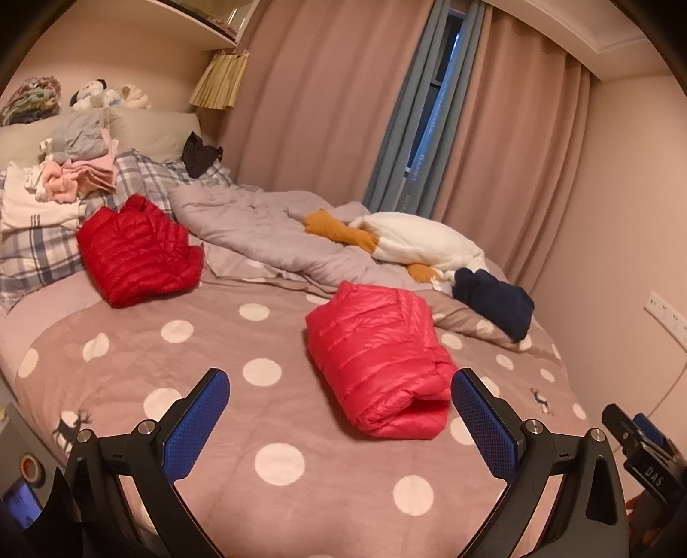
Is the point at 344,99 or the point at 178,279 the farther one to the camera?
the point at 344,99

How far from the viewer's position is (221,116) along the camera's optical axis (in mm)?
1246

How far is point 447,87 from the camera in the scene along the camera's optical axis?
3.346 ft

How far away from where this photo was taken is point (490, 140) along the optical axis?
43.80 inches

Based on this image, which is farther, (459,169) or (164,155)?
(459,169)

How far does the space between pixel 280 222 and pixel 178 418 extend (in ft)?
3.20

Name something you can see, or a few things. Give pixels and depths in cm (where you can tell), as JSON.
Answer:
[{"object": "plaid pillow", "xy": [39, 249]}, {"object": "rumpled grey duvet", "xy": [266, 232], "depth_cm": 83.8}, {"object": "folded navy garment", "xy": [494, 301], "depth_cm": 72.0}, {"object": "polka-dot bedspread", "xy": [180, 344], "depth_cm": 40.3}, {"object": "white plush goose", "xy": [421, 243], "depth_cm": 84.4}]

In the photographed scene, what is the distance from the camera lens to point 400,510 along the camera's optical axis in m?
0.26

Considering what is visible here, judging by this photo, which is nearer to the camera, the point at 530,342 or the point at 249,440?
the point at 249,440

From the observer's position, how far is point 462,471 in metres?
0.32

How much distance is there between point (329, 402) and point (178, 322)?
12.73 inches

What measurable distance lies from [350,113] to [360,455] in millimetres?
1502

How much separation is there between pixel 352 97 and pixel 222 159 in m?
0.86

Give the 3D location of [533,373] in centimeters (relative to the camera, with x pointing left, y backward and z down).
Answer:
(-57.9, -62.8, 23.5)

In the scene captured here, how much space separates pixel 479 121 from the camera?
1.08 metres

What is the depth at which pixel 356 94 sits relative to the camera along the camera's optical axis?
44.89 inches

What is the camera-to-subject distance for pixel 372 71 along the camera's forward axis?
106.1cm

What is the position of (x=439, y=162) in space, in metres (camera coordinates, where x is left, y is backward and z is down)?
(-0.516, -1.215, -0.709)
